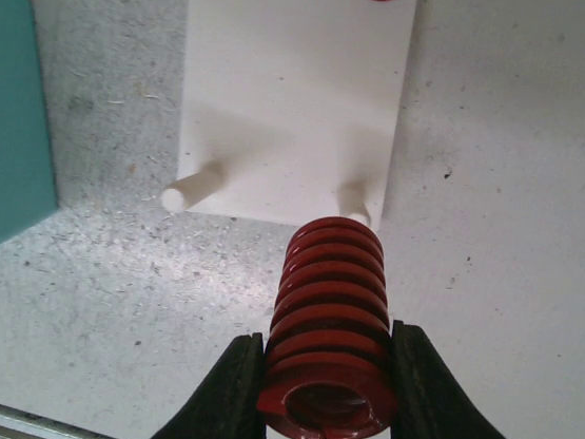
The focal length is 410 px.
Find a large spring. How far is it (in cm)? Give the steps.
Location: (326, 297)
Opposite edges: (270, 335), (388, 325)
Apparent size = √((388 - 270)² + (335 - 325)²) = 118 px
Actual size ≈ 2.6 cm
Depth = focal length × actual size / apparent size = 410 × 2.6 / 118 = 9.0 cm
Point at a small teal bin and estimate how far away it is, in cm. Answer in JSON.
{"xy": [17, 173], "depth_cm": 21.5}
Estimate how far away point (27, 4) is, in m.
0.224
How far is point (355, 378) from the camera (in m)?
0.079
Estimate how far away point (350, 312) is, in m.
0.090
